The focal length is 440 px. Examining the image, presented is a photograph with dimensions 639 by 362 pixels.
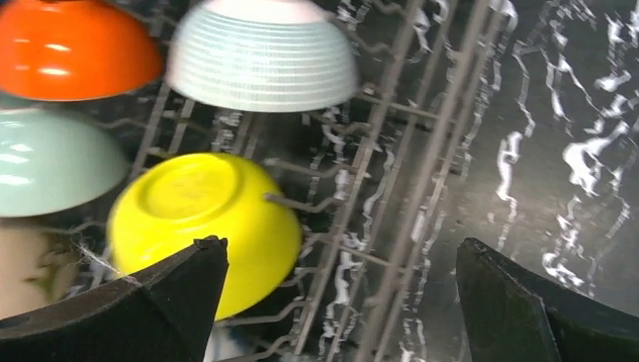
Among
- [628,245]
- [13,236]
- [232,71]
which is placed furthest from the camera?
[13,236]

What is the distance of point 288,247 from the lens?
262 millimetres

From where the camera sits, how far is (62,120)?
1.081 ft

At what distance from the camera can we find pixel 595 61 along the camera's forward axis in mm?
309

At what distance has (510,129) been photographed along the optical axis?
324 mm

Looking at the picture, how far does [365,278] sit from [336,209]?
0.06 metres

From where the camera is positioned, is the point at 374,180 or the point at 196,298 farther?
the point at 374,180

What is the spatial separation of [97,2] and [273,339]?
28.8cm

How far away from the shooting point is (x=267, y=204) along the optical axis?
25.2 centimetres

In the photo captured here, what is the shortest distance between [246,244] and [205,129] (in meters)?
0.20

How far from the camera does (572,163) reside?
0.31m

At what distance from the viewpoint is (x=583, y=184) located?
30.2cm

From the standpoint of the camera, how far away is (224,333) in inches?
10.83

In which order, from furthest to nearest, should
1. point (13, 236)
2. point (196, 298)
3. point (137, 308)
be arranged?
point (13, 236) → point (196, 298) → point (137, 308)

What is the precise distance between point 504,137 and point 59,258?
349 mm

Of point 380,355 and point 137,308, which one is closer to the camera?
point 137,308

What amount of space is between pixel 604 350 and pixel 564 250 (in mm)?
284

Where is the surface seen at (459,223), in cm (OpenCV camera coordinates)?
(10.8, 3.3, 32.8)

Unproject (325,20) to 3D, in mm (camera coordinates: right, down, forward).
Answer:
(4, -90, 251)

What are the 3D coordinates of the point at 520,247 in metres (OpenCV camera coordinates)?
(0.149, 0.049, 0.311)

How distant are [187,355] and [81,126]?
27.5 centimetres

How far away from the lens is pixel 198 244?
13.7cm

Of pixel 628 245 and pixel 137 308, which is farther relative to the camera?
pixel 628 245
